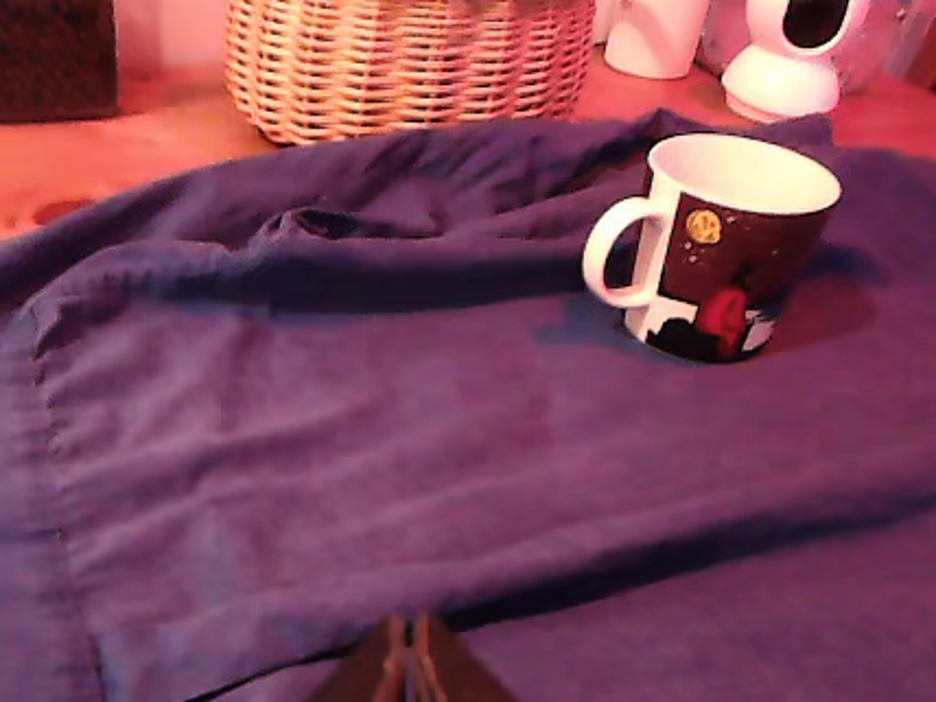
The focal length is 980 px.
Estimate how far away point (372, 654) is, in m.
0.116
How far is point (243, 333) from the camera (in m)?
0.434
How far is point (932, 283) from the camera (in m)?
0.527
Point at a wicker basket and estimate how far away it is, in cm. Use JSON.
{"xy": [344, 49], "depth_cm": 53.8}
